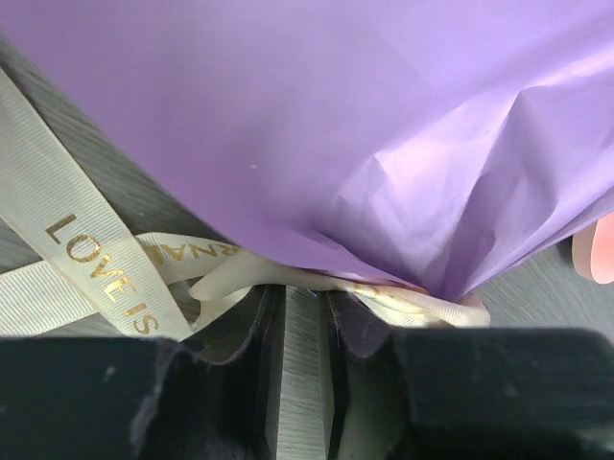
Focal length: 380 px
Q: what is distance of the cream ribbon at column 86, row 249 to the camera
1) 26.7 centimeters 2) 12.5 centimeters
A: 2)
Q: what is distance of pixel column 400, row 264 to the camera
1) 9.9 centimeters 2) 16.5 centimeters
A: 2)
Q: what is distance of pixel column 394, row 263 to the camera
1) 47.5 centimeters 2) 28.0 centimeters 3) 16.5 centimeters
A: 3)
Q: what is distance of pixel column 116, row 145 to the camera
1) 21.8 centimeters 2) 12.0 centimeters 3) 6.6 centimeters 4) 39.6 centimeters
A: 2)
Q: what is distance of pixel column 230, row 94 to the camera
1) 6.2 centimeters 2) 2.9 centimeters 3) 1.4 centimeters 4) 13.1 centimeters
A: 4)
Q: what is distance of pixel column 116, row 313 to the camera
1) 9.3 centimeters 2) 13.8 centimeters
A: 2)
